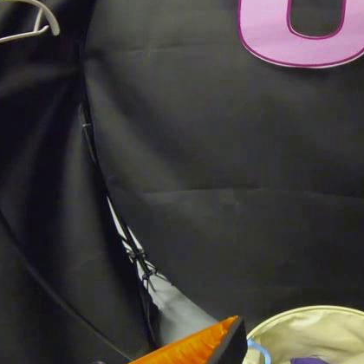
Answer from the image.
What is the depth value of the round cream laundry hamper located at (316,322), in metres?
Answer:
0.505
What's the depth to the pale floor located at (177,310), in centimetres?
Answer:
104.8
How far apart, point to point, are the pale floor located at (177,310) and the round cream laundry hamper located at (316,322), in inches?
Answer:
26.5
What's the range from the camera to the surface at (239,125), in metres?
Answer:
0.499
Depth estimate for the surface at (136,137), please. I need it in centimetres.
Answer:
59.0
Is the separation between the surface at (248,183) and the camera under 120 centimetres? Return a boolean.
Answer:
True
